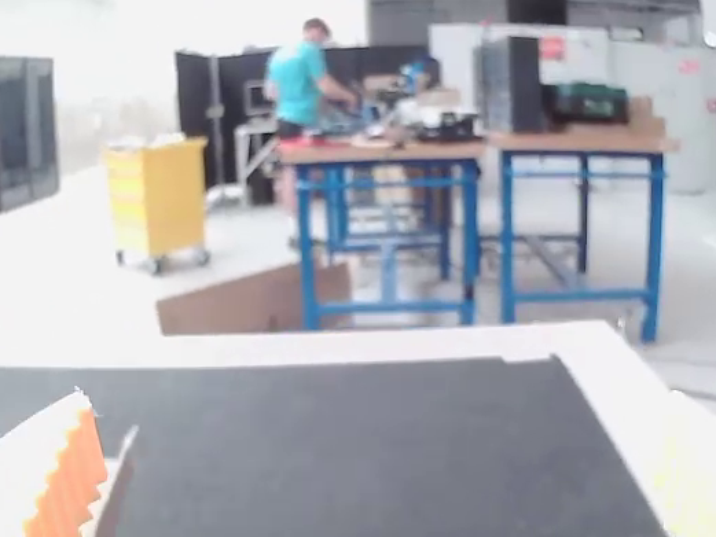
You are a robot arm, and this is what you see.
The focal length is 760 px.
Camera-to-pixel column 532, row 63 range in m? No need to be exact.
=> Pixel column 532, row 63 sits about 3.0 m away.
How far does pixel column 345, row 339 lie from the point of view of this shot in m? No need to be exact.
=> The depth is 1.1 m.
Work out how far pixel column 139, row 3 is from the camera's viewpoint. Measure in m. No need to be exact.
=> I'd say 8.9 m.
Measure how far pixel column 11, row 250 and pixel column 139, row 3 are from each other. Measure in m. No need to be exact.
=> Estimated: 4.4 m.
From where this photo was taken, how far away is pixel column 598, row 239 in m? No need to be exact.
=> Approximately 5.6 m.
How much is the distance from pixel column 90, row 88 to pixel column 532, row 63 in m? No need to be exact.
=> roughly 7.1 m
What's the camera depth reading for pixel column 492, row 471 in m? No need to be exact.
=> 0.7 m, roughly.
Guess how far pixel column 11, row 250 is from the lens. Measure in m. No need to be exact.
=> About 6.1 m.
